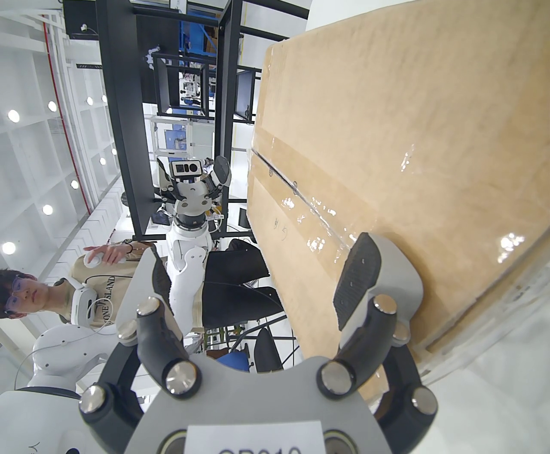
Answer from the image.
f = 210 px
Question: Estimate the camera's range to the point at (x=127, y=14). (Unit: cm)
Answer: 61.5 centimetres

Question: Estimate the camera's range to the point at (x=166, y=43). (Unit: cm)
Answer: 274.4 centimetres

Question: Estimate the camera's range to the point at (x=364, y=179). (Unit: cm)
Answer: 10.0 centimetres

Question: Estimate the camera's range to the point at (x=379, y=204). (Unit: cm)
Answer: 9.2 centimetres

